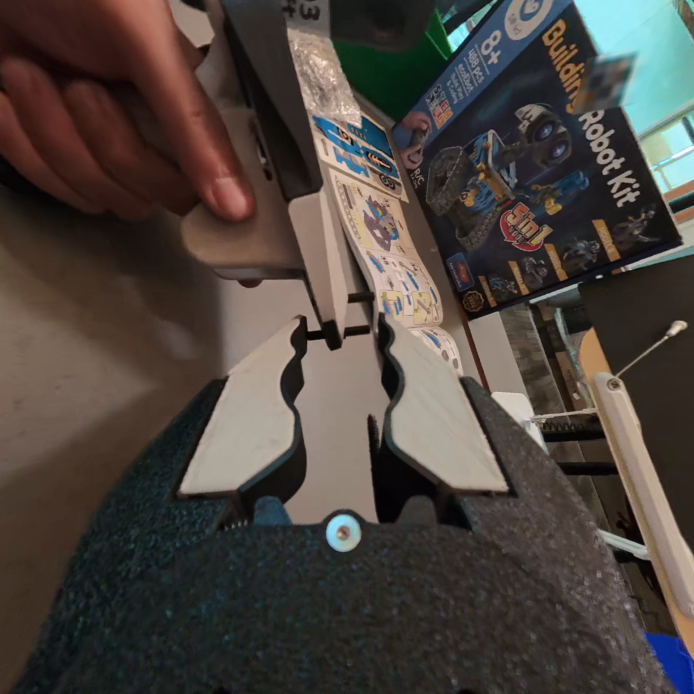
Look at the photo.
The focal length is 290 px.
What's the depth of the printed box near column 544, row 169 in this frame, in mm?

332 mm

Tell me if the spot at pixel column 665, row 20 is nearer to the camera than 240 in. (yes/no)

yes

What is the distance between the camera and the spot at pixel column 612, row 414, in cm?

29.4 cm

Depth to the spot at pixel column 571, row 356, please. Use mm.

3313 mm

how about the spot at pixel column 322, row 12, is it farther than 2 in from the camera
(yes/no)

yes

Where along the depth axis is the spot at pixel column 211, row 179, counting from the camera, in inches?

4.0 in

